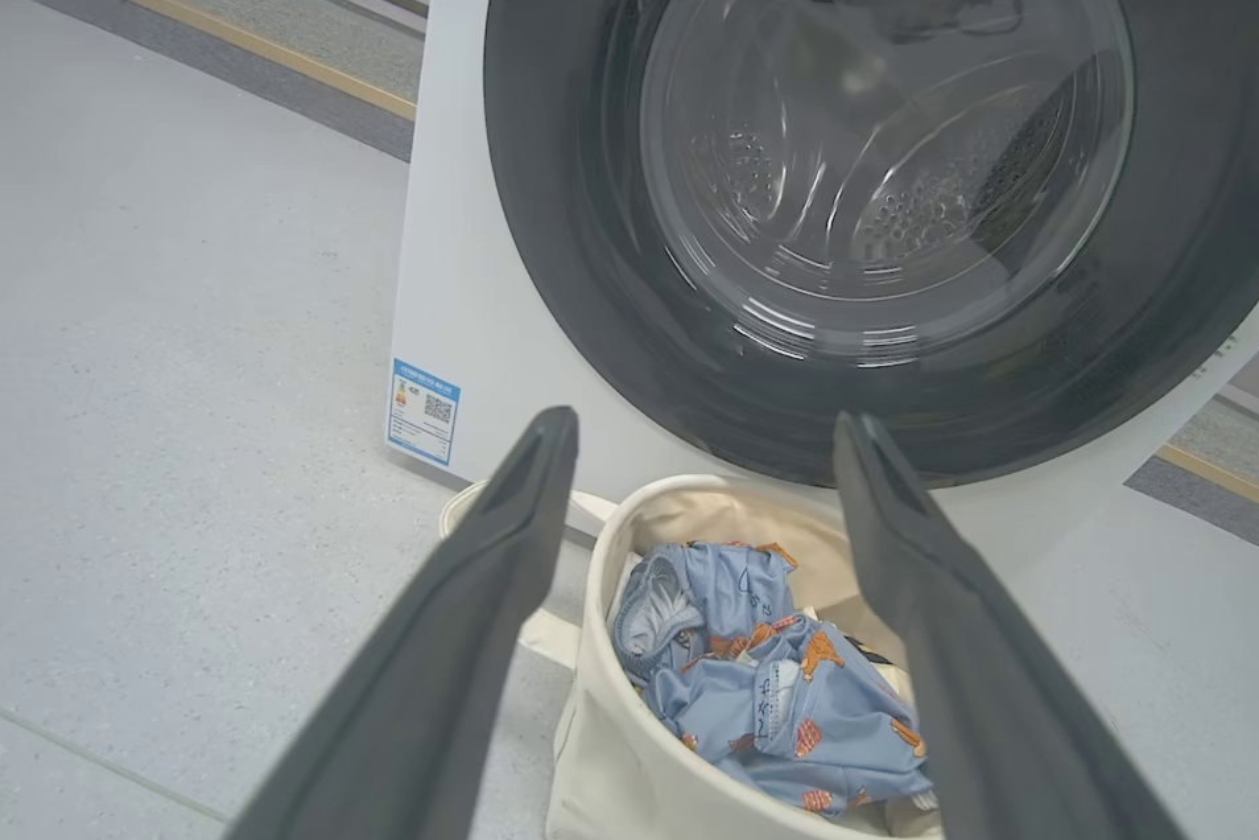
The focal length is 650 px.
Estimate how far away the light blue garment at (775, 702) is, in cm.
44.3
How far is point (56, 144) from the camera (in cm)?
92.3
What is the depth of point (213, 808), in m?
0.43
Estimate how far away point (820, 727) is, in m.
0.41
